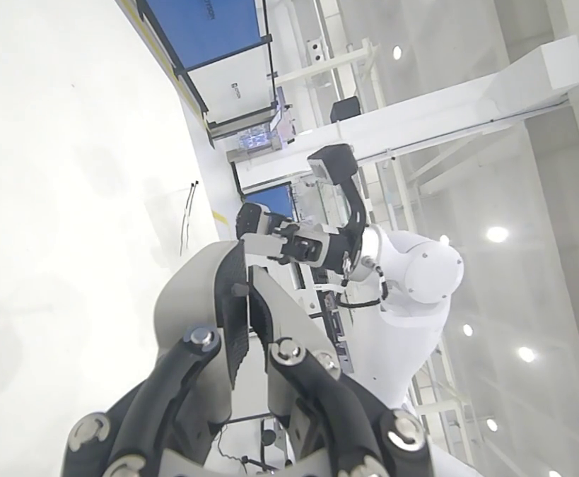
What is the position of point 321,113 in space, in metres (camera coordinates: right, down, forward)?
(0.375, -1.667, 4.433)

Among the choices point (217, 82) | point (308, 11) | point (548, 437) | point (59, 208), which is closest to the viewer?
point (59, 208)

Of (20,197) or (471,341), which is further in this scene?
(471,341)

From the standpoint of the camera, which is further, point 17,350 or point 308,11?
point 308,11

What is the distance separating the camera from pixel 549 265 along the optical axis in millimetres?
3420

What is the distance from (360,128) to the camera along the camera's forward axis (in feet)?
10.703

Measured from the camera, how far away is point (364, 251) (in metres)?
0.382

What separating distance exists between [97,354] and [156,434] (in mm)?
187

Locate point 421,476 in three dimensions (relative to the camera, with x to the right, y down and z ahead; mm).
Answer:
(25, 47, 65)

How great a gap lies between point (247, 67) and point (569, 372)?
161.57 inches

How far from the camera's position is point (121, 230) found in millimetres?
286

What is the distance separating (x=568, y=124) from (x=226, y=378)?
13.005ft

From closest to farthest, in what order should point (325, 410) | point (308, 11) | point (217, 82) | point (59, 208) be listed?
1. point (325, 410)
2. point (59, 208)
3. point (217, 82)
4. point (308, 11)

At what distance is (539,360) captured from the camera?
367.4cm

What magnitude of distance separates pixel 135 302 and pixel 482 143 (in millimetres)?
4289

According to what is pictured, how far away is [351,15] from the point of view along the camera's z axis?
4657mm

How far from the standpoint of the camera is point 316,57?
4.334 meters

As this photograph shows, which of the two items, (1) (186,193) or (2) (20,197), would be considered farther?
(1) (186,193)

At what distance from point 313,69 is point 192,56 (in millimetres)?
2246

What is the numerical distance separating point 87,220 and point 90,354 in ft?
0.349

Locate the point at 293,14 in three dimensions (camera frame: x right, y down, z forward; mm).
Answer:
(-1, -2830, 4201)

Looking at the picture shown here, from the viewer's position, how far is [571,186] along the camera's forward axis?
318.5cm

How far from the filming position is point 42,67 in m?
0.224
